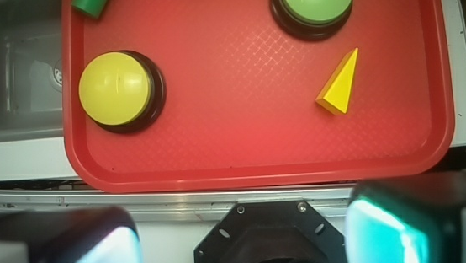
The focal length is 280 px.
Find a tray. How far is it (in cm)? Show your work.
Pixel: (245, 146)
Opposite edges: (62, 56), (446, 50)
Size in pixels = sqrt((446 - 62)^2 + (56 - 50)^2) = 384 px
True size ≈ 41.1 cm
Distance = focal length * true size / size in pixels = 280 * 41.1 / 384 = 30.0 cm
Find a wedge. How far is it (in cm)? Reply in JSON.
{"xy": [339, 83], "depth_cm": 26.7}
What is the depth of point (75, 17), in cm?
28.5
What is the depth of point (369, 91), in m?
0.30
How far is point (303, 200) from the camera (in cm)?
27.8
